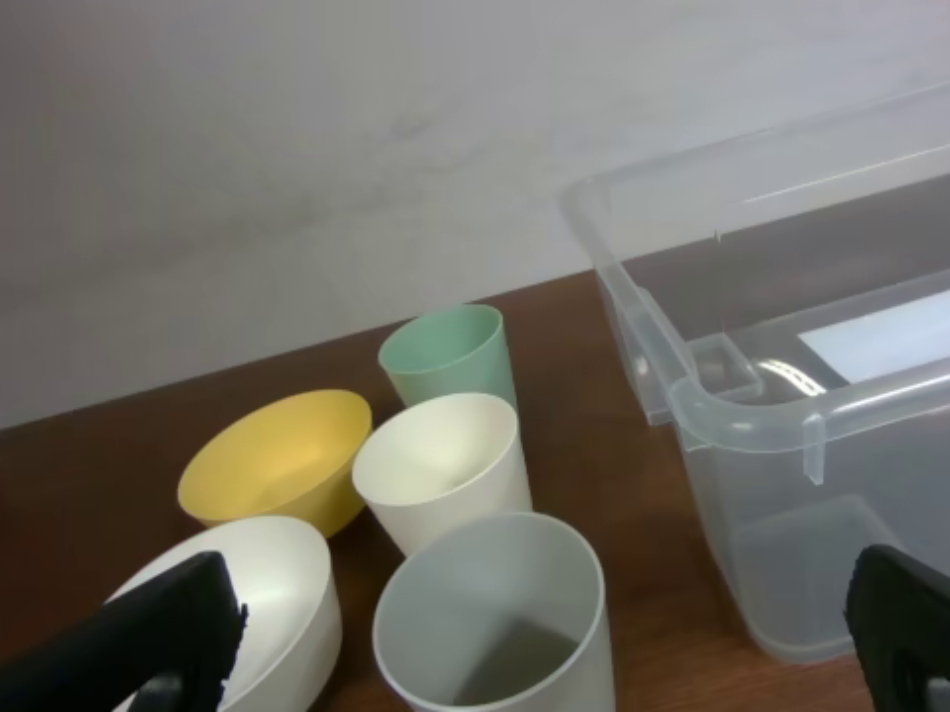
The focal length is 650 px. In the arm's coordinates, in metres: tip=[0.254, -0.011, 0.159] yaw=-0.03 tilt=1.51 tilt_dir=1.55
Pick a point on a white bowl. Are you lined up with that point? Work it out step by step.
White bowl: at (274, 546)
Going straight down, the gripper lands: below the picture
Offset right in the picture ≈ -0.175 m
Offset up in the picture ≈ 0.170 m
Picture right, in the arm's axes = (cos(yaw), sin(yaw)) = (cos(-0.03), sin(-0.03)) = (1.000, -0.030)
Picture up, in the arm's axes = (-sin(yaw), cos(yaw)) = (0.030, 1.000)
Move = offset right × picture right + offset up × picture up = -0.175 × (1.000, -0.030) + 0.170 × (0.030, 1.000) = (-0.170, 0.175) m
Goal = tip + move = (0.254, -0.011) + (-0.170, 0.175) = (0.084, 0.164) m
Length of the move = √((-0.170)² + 0.175²) = 0.244 m
Lined up (within 0.02 m)? 0.244 ≥ 0.02, so no
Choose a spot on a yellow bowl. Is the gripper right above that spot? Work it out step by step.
Yellow bowl: at (268, 467)
Going straight down, the gripper lands: below the picture
Offset right in the picture ≈ -0.229 m
Offset up in the picture ≈ 0.271 m
Picture right, in the arm's axes = (cos(yaw), sin(yaw)) = (cos(-0.03), sin(-0.03)) = (1.000, -0.030)
Picture up, in the arm's axes = (-sin(yaw), cos(yaw)) = (0.030, 1.000)
Move = offset right × picture right + offset up × picture up = -0.229 × (1.000, -0.030) + 0.271 × (0.030, 1.000) = (-0.221, 0.278) m
Goal = tip + move = (0.254, -0.011) + (-0.221, 0.278) = (0.033, 0.267) m
Length of the move = √((-0.221)² + 0.278²) = 0.355 m
Lined up (within 0.02 m)? 0.355 ≥ 0.02, so no
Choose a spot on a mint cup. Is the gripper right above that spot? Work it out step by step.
Mint cup: at (444, 333)
Going straight down, the gripper lands: below the picture
Offset right in the picture ≈ -0.089 m
Offset up in the picture ≈ 0.290 m
Picture right, in the arm's axes = (cos(yaw), sin(yaw)) = (cos(-0.03), sin(-0.03)) = (1.000, -0.030)
Picture up, in the arm's axes = (-sin(yaw), cos(yaw)) = (0.030, 1.000)
Move = offset right × picture right + offset up × picture up = -0.089 × (1.000, -0.030) + 0.290 × (0.030, 1.000) = (-0.080, 0.293) m
Goal = tip + move = (0.254, -0.011) + (-0.080, 0.293) = (0.174, 0.282) m
Length of the move = √((-0.080)² + 0.293²) = 0.304 m
Lined up (within 0.02 m)? 0.304 ≥ 0.02, so no
